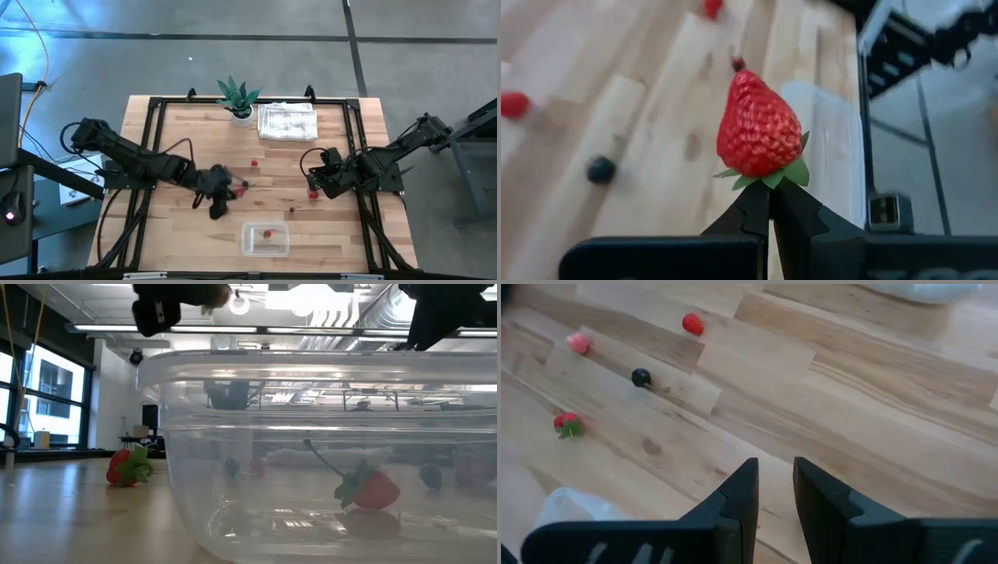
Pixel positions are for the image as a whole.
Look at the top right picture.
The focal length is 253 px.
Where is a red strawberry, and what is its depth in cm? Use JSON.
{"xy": [759, 123], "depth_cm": 8.8}
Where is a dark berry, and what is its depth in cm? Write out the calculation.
Location: (601, 170)
Endpoints: (595, 183), (607, 158)
Apparent span = √((607 - 595)² + (183 - 158)²) = 28 px
True span ≈ 2.4 cm
Depth = focal length · true span / apparent span = 253 · 2.4 / 28 = 21.7 cm
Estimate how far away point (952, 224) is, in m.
1.683
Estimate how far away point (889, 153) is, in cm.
172.9
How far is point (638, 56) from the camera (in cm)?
31.0
